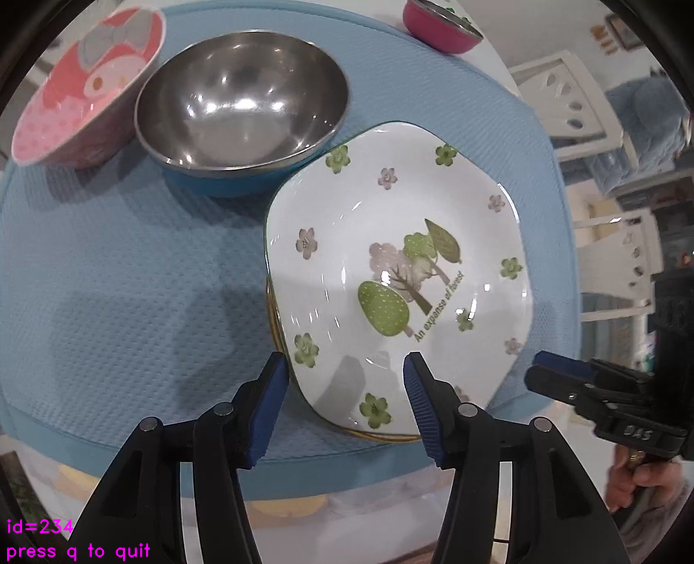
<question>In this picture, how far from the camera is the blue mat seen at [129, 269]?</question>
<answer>127 mm</answer>
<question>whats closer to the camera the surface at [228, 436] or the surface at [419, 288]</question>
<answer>The surface at [228, 436]</answer>
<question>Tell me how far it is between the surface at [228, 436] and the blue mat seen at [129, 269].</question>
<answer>130 mm</answer>
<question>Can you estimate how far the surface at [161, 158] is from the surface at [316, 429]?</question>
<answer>179 mm</answer>
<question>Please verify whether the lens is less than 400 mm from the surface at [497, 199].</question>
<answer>Yep</answer>
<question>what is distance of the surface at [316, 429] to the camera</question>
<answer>161 mm</answer>
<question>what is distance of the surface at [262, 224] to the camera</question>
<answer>158 mm</answer>
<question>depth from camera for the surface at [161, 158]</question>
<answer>84 mm</answer>
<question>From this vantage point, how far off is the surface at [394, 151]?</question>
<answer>143 mm</answer>
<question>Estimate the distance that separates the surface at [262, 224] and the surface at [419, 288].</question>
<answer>108 mm</answer>
